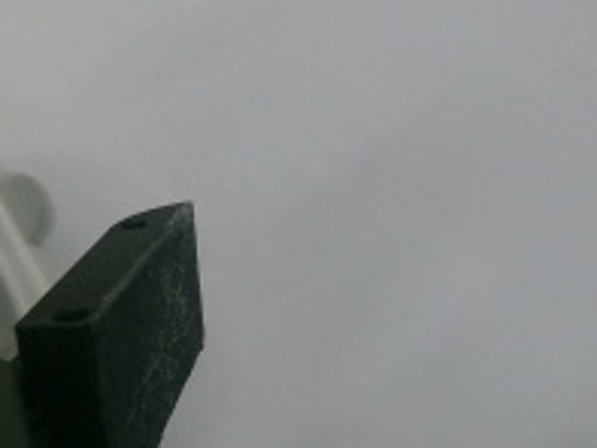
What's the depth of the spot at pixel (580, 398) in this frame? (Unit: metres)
It's about 0.196 metres away.
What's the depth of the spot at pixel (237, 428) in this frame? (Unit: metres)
It's about 0.198 metres away.
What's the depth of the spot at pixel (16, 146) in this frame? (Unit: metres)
It's about 0.240 metres away.
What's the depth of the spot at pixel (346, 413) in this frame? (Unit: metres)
It's about 0.198 metres away.
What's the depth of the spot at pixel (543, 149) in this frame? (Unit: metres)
It's about 0.230 metres away.
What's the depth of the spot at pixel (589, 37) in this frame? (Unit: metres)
It's about 0.247 metres away.
